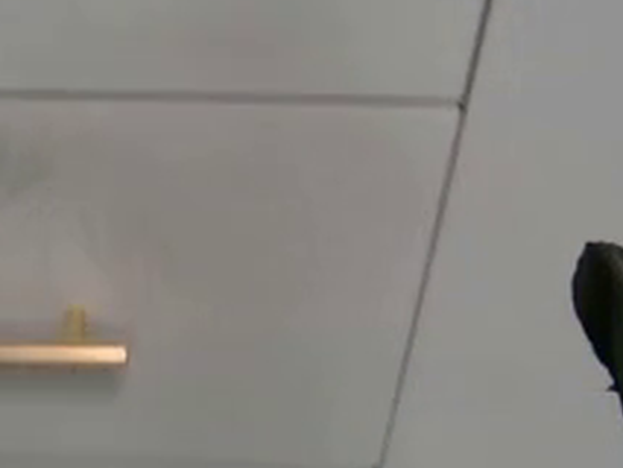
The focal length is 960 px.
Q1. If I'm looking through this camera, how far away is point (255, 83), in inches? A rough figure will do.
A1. Roughly 14 in.

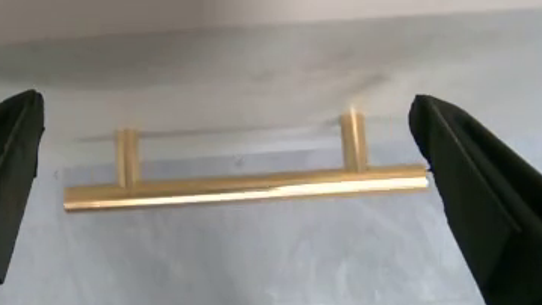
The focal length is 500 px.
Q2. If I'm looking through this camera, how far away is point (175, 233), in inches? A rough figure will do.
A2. Roughly 26 in.

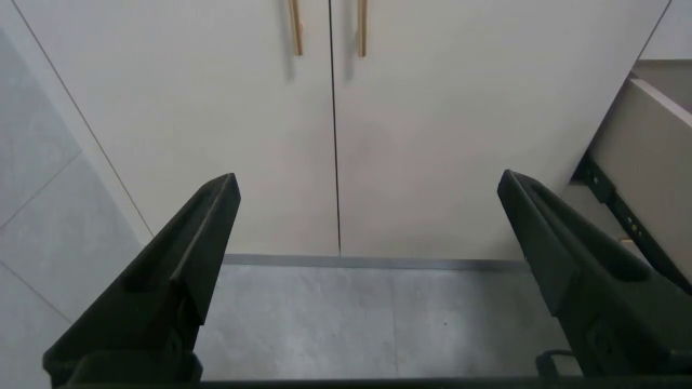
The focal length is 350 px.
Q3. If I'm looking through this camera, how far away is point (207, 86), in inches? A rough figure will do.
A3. Roughly 20 in.

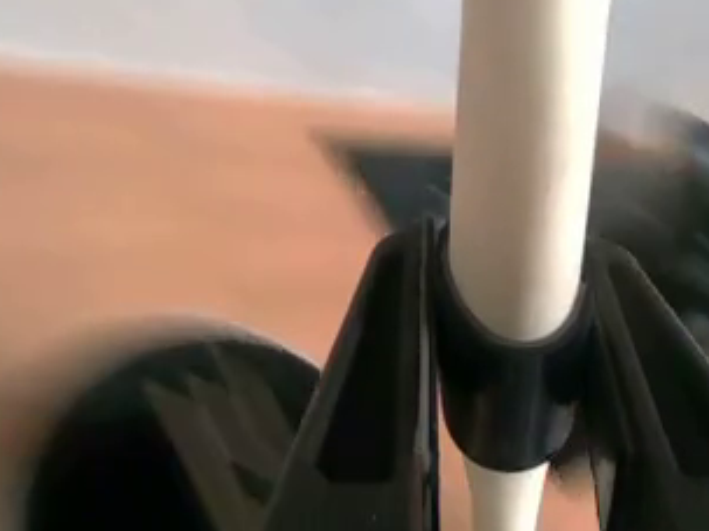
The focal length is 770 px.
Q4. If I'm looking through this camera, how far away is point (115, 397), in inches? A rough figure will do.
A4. Roughly 10 in.

